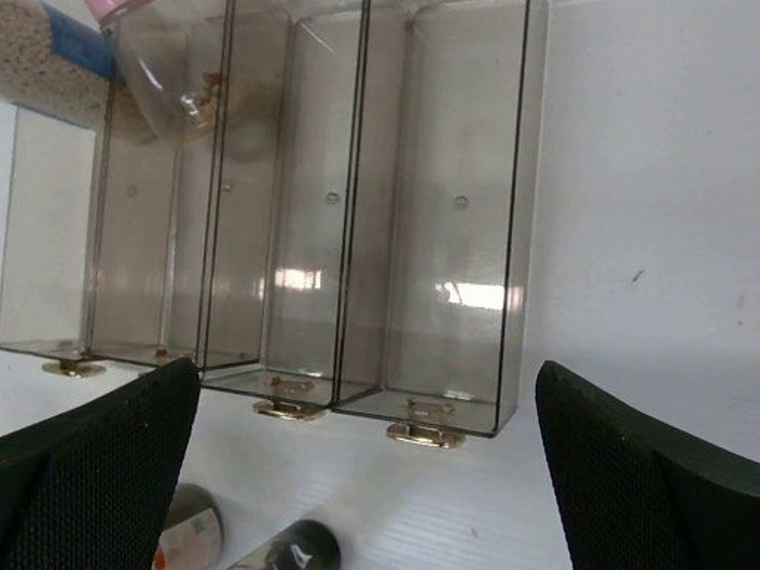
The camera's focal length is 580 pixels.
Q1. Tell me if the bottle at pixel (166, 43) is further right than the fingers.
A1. no

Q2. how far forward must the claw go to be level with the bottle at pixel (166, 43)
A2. It's 30 cm.

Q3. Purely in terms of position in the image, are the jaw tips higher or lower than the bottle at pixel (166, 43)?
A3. In the image, the jaw tips appear lower than the bottle at pixel (166, 43).

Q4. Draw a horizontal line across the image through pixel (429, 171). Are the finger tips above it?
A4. No.

